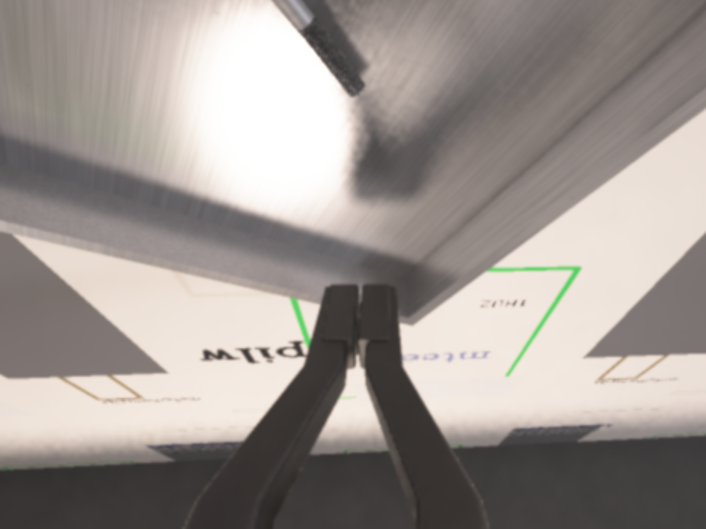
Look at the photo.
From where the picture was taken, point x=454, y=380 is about 288 mm away.
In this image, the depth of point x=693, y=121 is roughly 107 mm.
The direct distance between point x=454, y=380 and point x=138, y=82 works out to 253 mm.
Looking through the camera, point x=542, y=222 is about 114 mm away.
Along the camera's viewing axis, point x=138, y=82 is 104 mm out.
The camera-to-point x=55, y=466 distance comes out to 494 mm.
